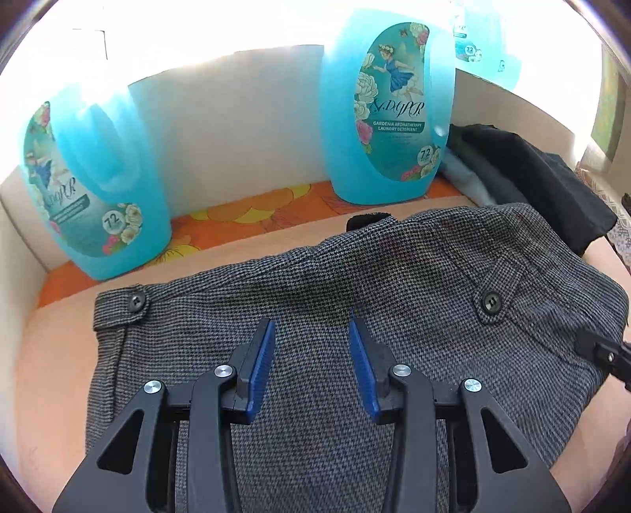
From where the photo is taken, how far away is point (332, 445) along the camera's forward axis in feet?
0.324

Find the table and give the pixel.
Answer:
[47, 355]

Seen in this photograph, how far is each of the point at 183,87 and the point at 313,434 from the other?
303 millimetres

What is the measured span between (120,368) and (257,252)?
0.524ft

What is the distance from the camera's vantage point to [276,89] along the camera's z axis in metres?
0.205

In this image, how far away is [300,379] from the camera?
0.416 feet

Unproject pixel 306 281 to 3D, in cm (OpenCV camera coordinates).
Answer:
(-0.3, 1.2, 15.8)

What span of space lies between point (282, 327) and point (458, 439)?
0.119 m

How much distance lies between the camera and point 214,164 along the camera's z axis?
248 mm

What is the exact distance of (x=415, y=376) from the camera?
72 mm

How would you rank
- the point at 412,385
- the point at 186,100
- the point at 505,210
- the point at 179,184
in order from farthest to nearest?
the point at 179,184, the point at 186,100, the point at 505,210, the point at 412,385

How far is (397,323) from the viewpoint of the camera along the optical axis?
0.146 meters

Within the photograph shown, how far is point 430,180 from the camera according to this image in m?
0.271

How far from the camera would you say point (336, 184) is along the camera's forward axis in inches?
10.43

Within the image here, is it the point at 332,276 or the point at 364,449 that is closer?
the point at 364,449

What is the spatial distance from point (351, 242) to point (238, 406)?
0.126m

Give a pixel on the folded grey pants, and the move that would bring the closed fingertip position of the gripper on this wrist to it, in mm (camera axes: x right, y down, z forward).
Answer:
(394, 284), offset (58, -20, 28)

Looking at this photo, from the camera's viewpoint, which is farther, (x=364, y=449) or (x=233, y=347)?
(x=233, y=347)

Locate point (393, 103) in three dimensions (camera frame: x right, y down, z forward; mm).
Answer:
(77, -145, 179)
